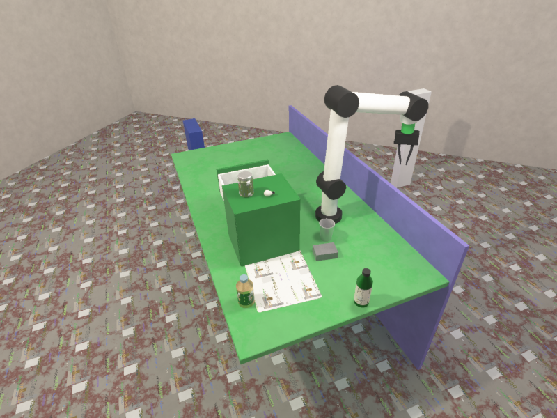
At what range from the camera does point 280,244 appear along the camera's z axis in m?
1.52

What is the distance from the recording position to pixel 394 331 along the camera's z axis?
1.91 metres

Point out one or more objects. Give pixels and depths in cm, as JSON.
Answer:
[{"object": "box", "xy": [325, 251], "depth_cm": 152.5}, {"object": "jar", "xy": [246, 184], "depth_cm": 139.4}, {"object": "bottle", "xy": [363, 288], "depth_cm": 126.5}]

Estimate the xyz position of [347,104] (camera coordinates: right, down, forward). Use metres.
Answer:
(0.273, -0.418, 1.397)

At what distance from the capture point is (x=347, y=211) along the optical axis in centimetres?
182.0

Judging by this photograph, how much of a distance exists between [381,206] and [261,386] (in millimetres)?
1074

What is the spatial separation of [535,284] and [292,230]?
177.6 cm

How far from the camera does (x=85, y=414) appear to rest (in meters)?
1.65

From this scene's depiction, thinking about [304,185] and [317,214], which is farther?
[304,185]

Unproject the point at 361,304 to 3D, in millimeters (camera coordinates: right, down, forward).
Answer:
(309, 356, 1315)

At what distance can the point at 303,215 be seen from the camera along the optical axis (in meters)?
1.80

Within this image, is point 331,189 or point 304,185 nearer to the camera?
point 331,189

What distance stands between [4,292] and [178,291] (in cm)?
113.7

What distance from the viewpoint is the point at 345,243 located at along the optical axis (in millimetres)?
1619

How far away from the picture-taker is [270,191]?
1429mm

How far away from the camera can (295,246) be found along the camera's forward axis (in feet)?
5.12

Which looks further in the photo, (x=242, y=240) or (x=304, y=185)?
(x=304, y=185)

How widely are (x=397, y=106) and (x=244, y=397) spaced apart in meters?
1.53
